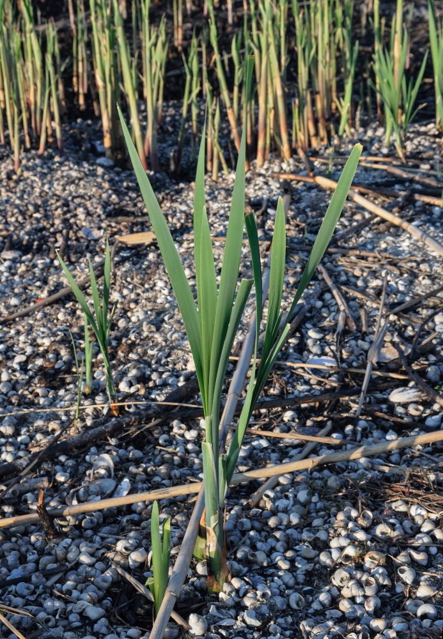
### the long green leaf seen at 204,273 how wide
about 14 millimetres

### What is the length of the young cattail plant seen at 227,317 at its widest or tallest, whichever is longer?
about 423 millimetres

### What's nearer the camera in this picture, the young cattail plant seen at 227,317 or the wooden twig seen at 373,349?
the young cattail plant

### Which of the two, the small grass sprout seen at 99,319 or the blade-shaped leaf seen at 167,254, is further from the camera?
the small grass sprout

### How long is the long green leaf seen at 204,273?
about 224 millimetres

